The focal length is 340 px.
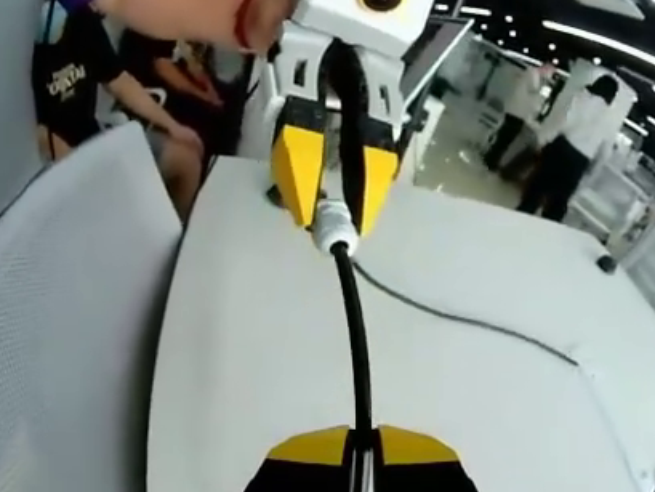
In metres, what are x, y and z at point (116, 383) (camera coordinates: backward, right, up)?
(-0.246, -0.194, -0.120)

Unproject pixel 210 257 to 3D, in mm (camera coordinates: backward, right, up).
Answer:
(-407, -146, -13)

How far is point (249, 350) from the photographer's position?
318mm

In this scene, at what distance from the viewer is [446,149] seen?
149.66 inches

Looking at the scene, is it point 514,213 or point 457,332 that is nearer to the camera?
point 457,332

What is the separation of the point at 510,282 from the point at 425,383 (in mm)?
306

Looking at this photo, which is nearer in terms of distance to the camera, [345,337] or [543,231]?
[345,337]

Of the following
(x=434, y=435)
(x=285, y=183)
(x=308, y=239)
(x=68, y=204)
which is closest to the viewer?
(x=285, y=183)

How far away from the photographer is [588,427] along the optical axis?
0.314 meters

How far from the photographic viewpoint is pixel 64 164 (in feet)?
0.761

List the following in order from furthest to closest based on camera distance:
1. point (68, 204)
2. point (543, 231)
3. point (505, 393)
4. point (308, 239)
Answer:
point (543, 231) → point (308, 239) → point (505, 393) → point (68, 204)

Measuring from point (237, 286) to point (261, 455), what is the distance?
19.6cm

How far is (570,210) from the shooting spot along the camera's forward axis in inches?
93.16

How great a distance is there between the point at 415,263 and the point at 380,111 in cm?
34.5

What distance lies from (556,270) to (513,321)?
291 mm

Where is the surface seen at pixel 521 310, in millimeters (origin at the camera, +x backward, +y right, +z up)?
(-481, 313, -102)

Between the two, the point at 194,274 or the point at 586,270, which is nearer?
the point at 194,274

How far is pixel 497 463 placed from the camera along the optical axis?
10.43 inches

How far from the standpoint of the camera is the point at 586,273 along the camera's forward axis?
671 millimetres

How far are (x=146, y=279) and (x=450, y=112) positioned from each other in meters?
5.333

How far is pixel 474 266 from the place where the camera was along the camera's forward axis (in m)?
0.543

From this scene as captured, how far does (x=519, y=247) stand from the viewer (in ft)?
2.141

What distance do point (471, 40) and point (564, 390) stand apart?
577.3cm
